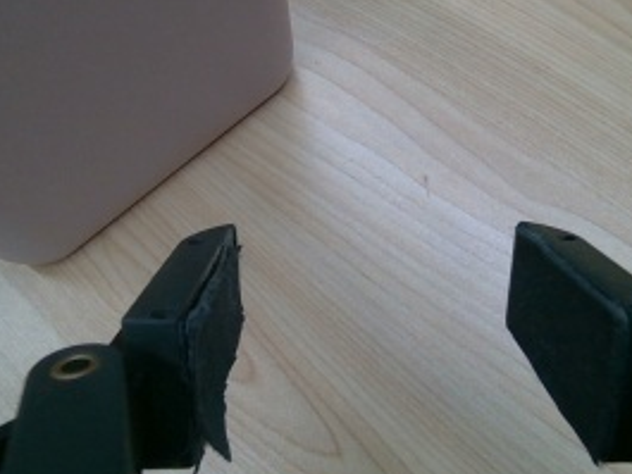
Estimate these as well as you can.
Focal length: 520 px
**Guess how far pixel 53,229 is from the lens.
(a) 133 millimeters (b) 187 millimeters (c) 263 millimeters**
b

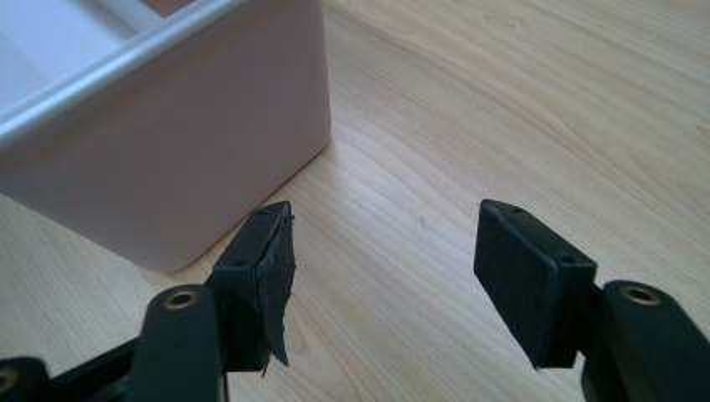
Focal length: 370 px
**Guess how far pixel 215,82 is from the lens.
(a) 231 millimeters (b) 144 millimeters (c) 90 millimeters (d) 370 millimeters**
b

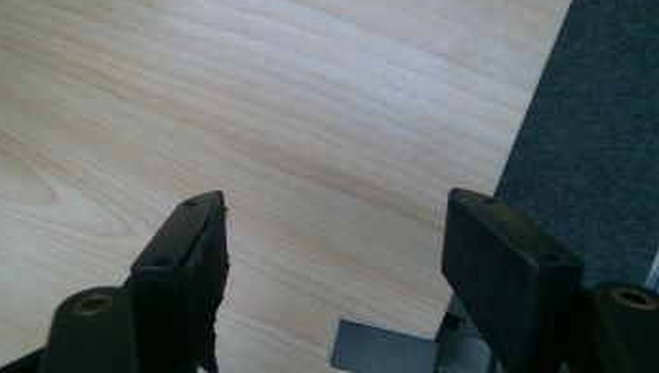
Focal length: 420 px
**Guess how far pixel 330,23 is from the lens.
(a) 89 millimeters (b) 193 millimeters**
b

